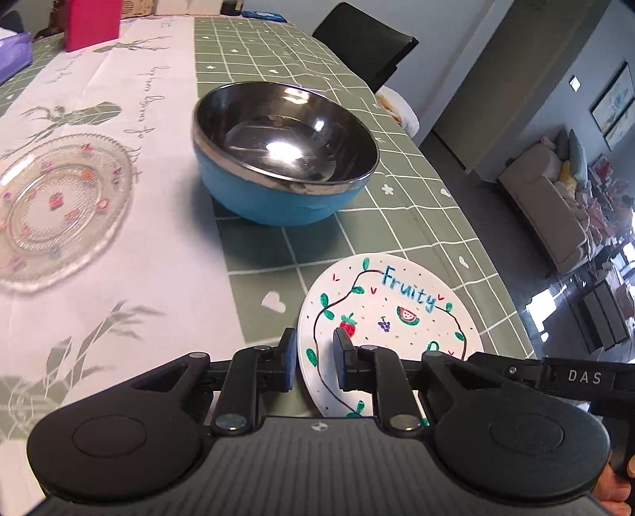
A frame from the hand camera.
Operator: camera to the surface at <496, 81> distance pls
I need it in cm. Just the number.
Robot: 173.2
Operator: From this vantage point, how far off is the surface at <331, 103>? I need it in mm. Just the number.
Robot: 215
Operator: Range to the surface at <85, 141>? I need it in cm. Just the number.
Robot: 19.5
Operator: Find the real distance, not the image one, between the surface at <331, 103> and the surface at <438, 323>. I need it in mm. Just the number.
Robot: 191
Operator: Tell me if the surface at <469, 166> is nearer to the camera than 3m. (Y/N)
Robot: Y
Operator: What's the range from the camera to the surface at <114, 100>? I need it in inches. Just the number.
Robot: 9.4
